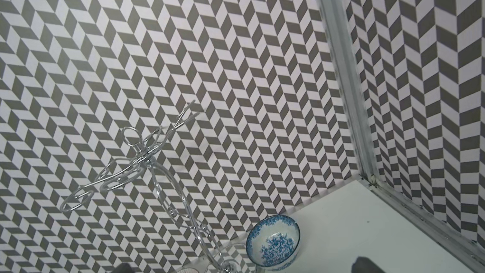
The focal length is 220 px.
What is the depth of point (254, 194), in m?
0.582
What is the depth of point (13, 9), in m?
0.386
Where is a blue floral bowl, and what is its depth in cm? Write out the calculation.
Location: (273, 240)
Opposite edges: (247, 238), (298, 246)
Apparent size = √((298 − 247)² + (246 − 238)²) = 52 px
Physical size ≈ 11.4 cm
Depth = focal length × physical size ÷ apparent size = 220 × 11.4 ÷ 52 = 48.2 cm
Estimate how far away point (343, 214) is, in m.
0.488
